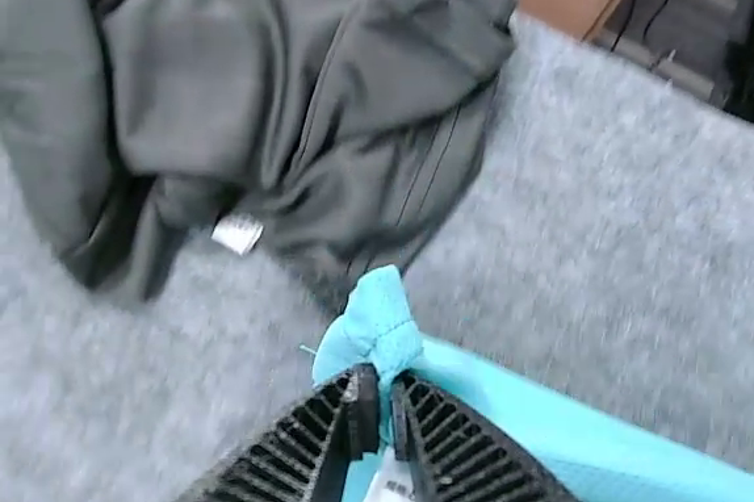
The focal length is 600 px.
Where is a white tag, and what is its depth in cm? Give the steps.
Pixel: (238, 233)
Edge pixels: (219, 221), (256, 242)
Size in the image = √((256 - 219)² + (242 - 221)²) = 43 px
Real size ≈ 1.5 cm
Depth = focal length × real size / size in the image = 600 × 1.5 / 43 = 20.9 cm
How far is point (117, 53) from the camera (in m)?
0.203
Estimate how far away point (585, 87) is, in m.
0.235
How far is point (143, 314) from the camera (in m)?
0.207
